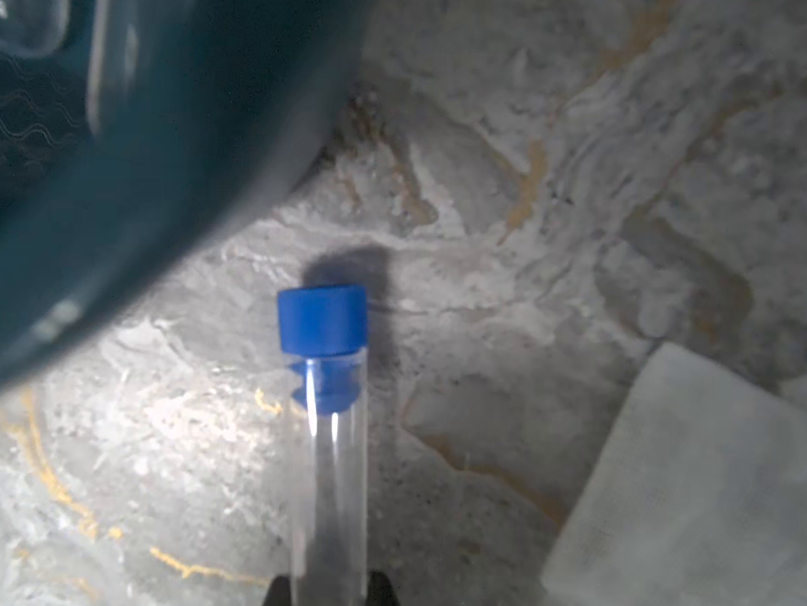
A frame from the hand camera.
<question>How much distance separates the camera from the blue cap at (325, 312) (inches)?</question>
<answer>3.0 in</answer>
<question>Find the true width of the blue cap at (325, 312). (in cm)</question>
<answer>1.5 cm</answer>
